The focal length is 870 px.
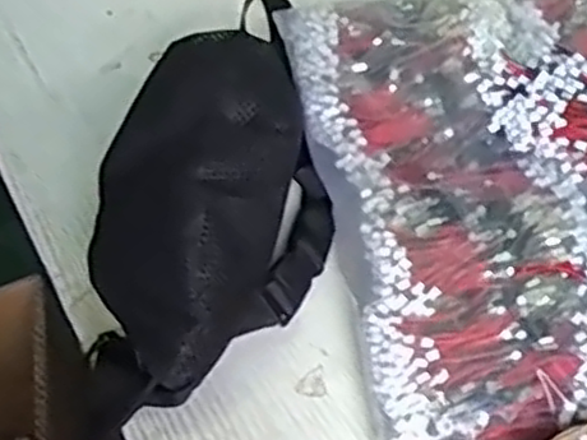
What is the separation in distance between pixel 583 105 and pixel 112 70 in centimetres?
38.3

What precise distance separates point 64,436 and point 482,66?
0.356 m

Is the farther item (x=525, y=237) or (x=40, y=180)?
(x=40, y=180)

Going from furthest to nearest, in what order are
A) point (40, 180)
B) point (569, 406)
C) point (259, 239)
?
point (40, 180) → point (259, 239) → point (569, 406)

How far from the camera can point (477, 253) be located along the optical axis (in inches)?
19.72

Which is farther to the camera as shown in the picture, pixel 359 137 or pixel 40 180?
pixel 40 180

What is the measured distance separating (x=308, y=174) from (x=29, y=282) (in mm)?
210

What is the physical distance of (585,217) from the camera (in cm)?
51.2

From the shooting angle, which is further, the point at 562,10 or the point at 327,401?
the point at 562,10

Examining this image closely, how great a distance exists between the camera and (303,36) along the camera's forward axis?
64.6 cm

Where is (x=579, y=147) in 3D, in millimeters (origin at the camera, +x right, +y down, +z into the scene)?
(178, -45, 523)

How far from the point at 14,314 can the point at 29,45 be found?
224mm

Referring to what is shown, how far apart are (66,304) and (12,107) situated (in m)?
0.194

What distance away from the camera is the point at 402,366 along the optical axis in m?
0.476

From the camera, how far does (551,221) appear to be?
50.7cm

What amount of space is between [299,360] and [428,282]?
0.094 m

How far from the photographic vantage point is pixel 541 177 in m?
0.530

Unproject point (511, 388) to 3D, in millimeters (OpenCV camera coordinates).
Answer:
(119, 93, 467)

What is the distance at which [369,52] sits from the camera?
0.624 metres

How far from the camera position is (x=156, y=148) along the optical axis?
0.502 metres

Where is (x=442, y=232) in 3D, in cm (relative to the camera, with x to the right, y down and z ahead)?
(8.9, 0.8, 51.6)

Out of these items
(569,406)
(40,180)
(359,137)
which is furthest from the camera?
(40,180)

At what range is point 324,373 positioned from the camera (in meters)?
0.525
